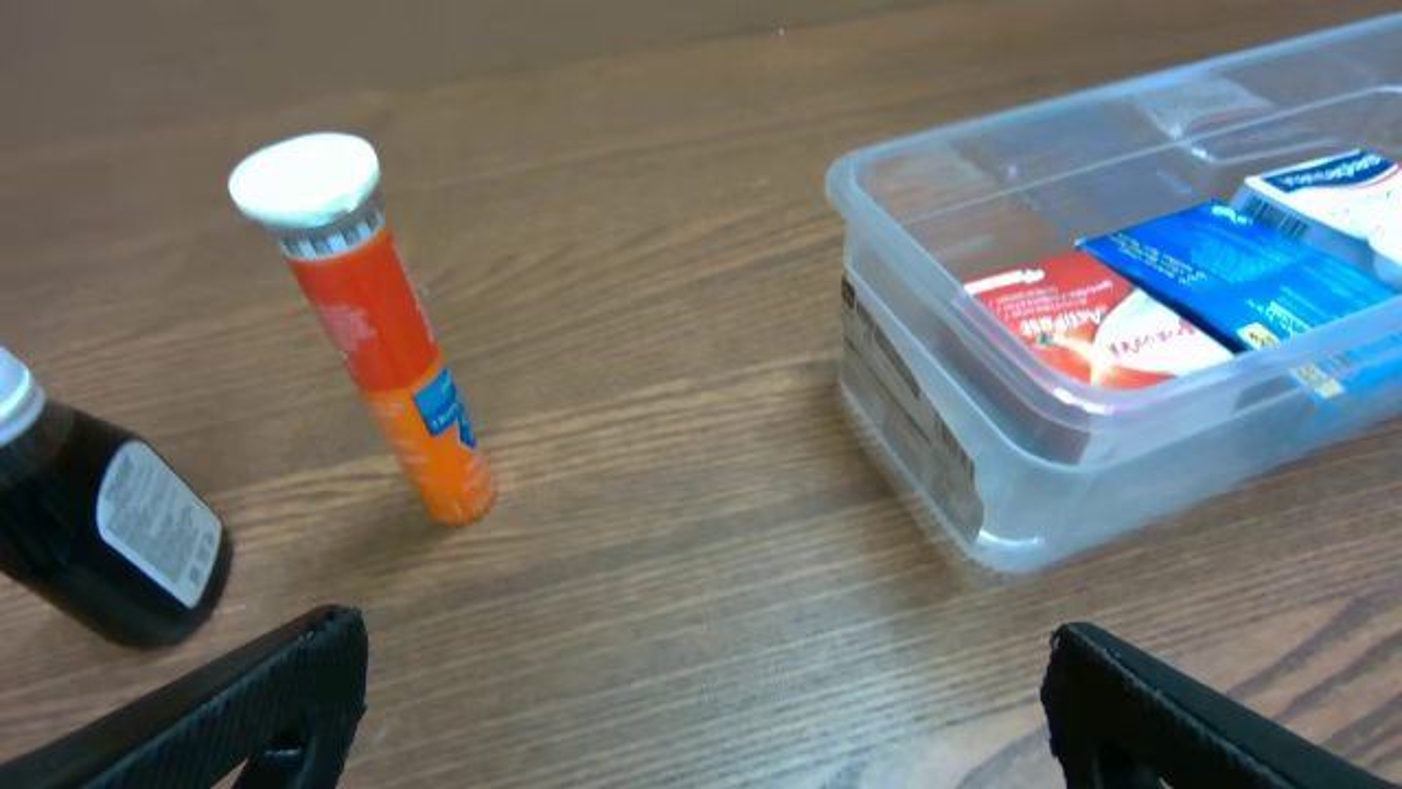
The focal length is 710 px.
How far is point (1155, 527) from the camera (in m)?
0.25
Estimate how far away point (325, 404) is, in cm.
31.1
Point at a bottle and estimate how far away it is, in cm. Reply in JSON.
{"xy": [115, 540], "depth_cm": 20.5}
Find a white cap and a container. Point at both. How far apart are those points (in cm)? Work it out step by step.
White cap: pixel (303, 178), depth ≈ 17.1 cm
Container: pixel (971, 198), depth ≈ 27.8 cm
Difference across the image ≈ 20.3 cm
Depth difference = 27.8 − 17.1 = 10.7 cm
Distance = √(difference across the image² + depth difference²) = √(20.3² + 10.7²) = 22.9 cm
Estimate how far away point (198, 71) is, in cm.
57.5
